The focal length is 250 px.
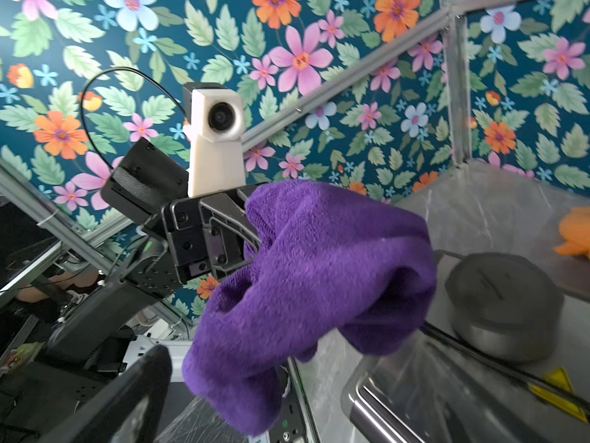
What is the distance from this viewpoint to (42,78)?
43.9cm

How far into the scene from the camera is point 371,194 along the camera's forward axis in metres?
0.810

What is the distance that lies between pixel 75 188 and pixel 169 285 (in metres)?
0.454

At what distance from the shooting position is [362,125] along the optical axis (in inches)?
27.19

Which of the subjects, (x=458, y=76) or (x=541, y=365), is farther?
(x=458, y=76)

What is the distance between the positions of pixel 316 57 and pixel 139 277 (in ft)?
1.810

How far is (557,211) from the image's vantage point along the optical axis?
55.4 centimetres

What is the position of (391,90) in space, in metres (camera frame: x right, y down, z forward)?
(0.258, -0.327, 0.669)

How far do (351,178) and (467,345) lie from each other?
57.8 centimetres

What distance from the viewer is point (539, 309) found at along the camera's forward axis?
18.9 cm

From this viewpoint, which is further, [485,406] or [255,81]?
[255,81]

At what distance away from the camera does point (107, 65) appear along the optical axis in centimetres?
45.8

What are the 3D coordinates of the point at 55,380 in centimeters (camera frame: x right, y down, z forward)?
(-32.8, 20.1, 33.1)

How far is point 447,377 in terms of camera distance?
8.0 centimetres

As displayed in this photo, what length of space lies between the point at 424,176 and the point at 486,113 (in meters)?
0.226

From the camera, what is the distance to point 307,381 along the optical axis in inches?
20.99

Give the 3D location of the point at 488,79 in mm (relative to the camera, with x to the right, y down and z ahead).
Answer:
(481, -329, 626)

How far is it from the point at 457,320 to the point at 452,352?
0.036 meters

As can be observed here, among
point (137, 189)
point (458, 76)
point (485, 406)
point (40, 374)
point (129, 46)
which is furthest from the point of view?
point (458, 76)

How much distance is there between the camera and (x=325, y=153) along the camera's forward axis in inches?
27.46

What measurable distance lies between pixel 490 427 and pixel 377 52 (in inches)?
27.19

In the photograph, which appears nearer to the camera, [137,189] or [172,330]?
[137,189]

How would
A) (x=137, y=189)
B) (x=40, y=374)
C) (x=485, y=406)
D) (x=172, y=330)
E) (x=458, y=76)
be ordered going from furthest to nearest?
1. (x=172, y=330)
2. (x=458, y=76)
3. (x=40, y=374)
4. (x=137, y=189)
5. (x=485, y=406)
